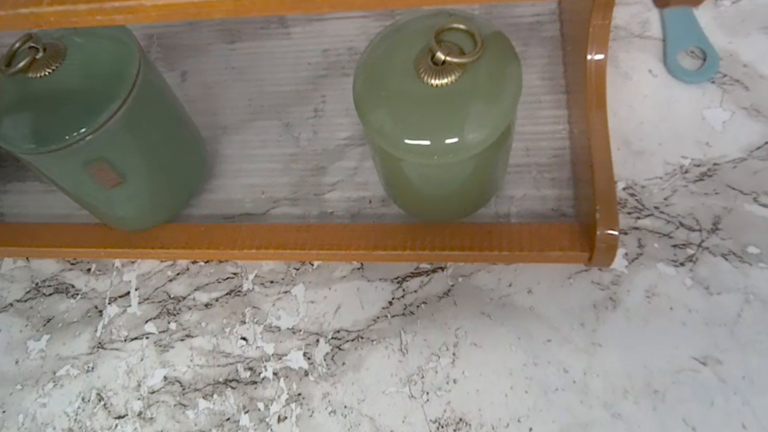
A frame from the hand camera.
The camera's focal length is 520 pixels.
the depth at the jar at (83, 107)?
237 millimeters
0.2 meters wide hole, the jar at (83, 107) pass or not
Yes
